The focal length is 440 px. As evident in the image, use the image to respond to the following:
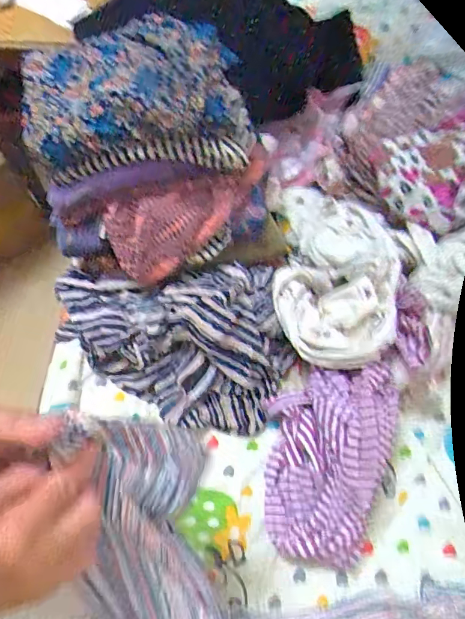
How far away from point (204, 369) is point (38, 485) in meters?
0.286

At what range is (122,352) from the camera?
0.557 meters

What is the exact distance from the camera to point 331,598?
48.1 cm

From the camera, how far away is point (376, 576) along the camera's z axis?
484 millimetres

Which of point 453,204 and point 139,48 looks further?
point 453,204

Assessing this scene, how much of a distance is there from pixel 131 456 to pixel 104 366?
263 mm

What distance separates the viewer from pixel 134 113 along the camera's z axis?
0.451m

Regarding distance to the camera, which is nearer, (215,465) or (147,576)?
(147,576)

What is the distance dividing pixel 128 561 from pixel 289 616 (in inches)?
9.47

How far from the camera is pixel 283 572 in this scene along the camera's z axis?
19.60 inches

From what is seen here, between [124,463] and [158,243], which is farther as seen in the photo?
[158,243]

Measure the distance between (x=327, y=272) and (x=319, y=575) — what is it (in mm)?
365

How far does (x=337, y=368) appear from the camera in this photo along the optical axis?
0.507 m

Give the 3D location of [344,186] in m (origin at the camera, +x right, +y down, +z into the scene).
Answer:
(0.162, -0.178, 0.636)

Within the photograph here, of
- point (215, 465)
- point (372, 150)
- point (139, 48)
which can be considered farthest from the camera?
point (372, 150)

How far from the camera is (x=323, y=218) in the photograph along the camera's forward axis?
62.9cm

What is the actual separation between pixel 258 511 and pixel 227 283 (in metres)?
0.276

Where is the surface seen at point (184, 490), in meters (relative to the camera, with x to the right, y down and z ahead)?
(-0.037, 0.140, 0.341)

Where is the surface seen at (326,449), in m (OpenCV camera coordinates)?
(0.107, 0.159, 0.498)

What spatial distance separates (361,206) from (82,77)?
398mm

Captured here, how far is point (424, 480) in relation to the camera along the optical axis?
1.756 feet

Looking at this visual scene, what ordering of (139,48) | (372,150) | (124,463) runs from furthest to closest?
(372,150)
(139,48)
(124,463)

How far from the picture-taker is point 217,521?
20.41 inches
